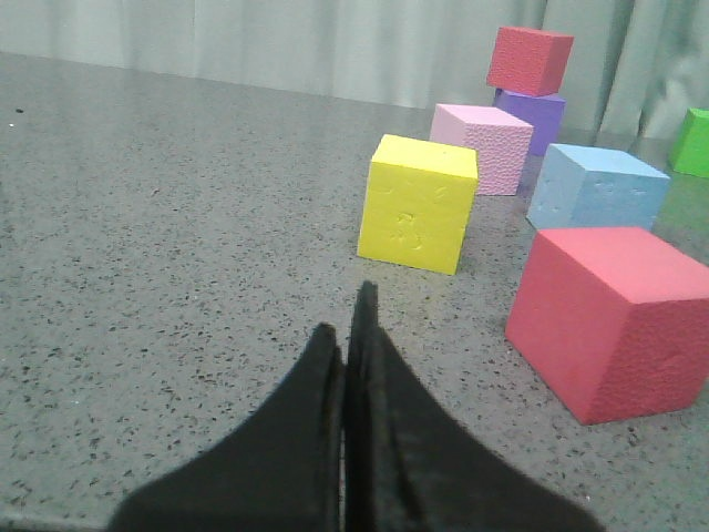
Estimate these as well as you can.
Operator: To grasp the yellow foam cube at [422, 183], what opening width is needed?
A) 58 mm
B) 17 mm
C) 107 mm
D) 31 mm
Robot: A)
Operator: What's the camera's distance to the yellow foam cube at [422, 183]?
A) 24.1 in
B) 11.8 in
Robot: B)
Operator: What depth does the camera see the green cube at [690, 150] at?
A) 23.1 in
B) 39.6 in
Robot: A)
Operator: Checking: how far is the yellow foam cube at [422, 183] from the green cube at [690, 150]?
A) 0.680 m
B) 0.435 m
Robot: B)
